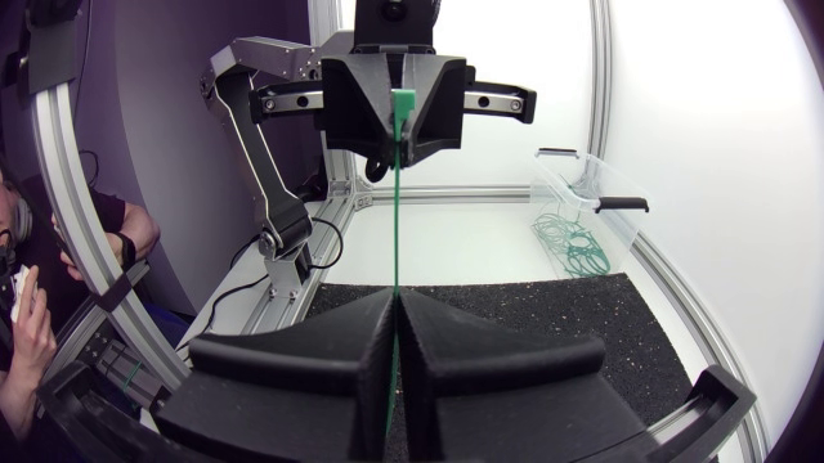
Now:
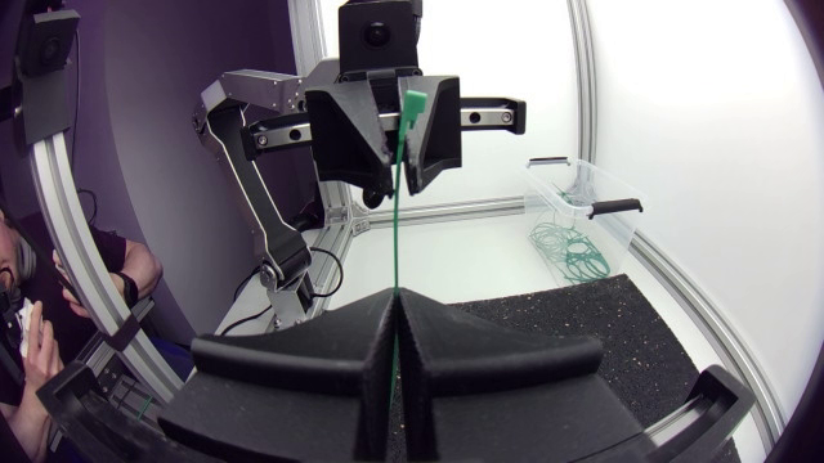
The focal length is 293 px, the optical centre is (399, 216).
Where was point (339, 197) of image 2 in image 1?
[343, 171]
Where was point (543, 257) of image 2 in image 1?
[545, 248]
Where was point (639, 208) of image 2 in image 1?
[645, 208]
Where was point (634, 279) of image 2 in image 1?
[633, 279]
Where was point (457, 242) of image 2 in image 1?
[459, 224]
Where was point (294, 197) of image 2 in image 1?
[297, 168]
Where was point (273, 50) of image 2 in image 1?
[287, 19]
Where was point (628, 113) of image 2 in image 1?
[642, 114]
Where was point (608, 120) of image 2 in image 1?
[620, 118]
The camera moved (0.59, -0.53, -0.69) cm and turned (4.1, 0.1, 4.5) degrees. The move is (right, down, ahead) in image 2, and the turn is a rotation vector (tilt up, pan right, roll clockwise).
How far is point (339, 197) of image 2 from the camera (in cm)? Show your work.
Same point in image 1: (343, 171)
Lens distortion: small
Without the rotation = (343, 171) rotated by (-4.1, -0.1, -4.5) degrees = (340, 197)
Shift in x = 340 - 339 = 1 px, too small to triangulate
Depth by eye ≈ 78.7 cm
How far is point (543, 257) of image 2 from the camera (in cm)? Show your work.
Same point in image 1: (545, 248)
Lens distortion: too large to triangulate
Depth by eye ≈ 56.3 cm
